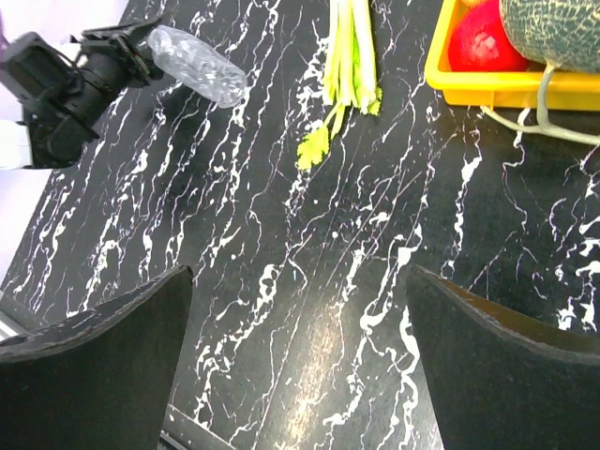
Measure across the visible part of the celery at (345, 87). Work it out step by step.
True size ≈ 7.2 cm
Opposite edges: (323, 82), (381, 95)
Size in the image = √((381 − 323)² + (95 − 82)²) = 59 px
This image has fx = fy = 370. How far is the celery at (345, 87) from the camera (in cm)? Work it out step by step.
Depth = focal length × true size / size in the image = 370 × 7.2 / 59 = 45.2 cm
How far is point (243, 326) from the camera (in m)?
0.43
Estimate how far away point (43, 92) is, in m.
0.43
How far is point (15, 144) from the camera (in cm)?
41.8
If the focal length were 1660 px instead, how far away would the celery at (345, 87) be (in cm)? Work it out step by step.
Depth = focal length × true size / size in the image = 1660 × 7.2 / 59 = 202.6 cm
